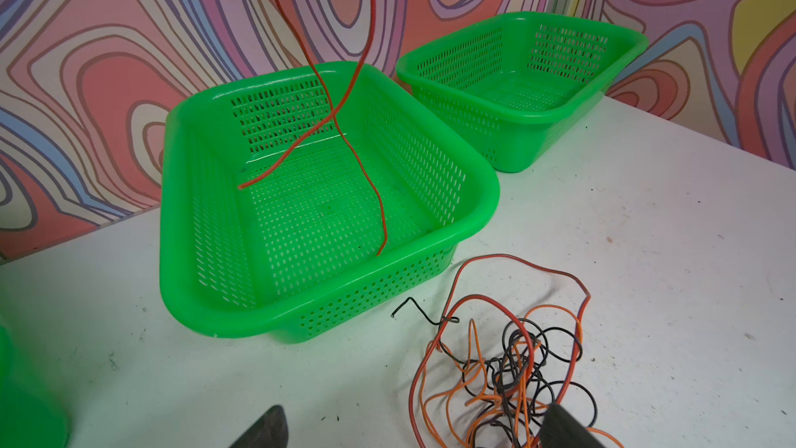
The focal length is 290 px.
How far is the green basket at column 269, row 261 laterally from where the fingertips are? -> Around 16.0 centimeters left.
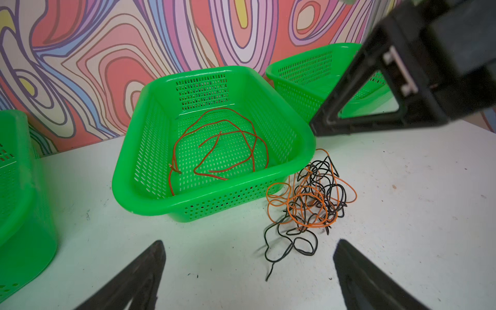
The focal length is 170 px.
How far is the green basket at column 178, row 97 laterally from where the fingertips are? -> Around 18.5 centimeters left.
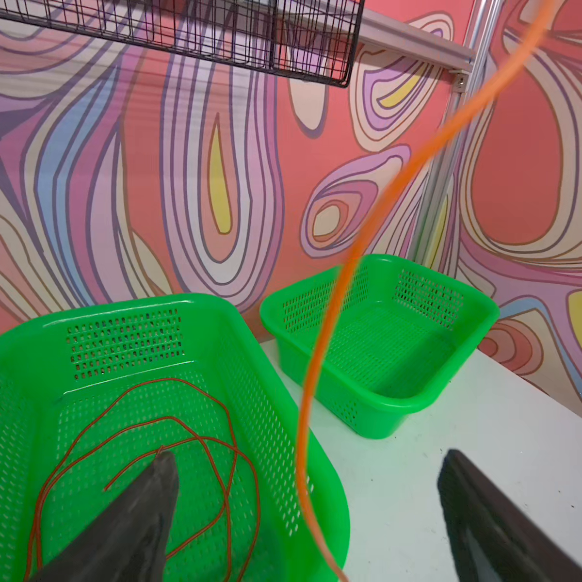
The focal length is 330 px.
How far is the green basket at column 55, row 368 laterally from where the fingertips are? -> Around 30.3 centimeters left.
